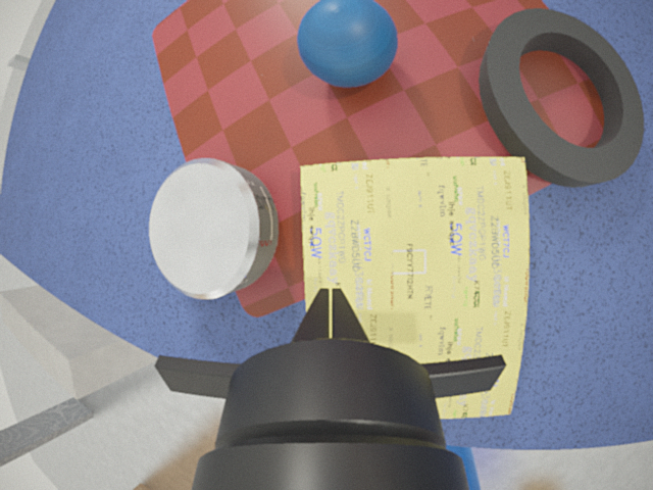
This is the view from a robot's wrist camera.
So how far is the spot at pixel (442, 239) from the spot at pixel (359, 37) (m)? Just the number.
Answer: 0.11
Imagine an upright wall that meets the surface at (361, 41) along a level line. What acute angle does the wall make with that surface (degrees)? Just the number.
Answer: 47
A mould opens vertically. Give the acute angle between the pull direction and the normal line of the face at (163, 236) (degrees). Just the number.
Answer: 0
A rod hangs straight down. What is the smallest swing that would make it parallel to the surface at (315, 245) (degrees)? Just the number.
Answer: 90
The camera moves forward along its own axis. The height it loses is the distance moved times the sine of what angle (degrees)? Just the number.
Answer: 76
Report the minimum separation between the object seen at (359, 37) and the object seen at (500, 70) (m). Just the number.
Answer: 0.05
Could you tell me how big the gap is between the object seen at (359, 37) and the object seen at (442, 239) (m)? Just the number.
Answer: 0.04
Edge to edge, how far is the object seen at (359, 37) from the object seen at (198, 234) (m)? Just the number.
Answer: 0.07
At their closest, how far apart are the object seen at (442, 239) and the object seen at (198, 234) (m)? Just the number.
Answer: 0.02
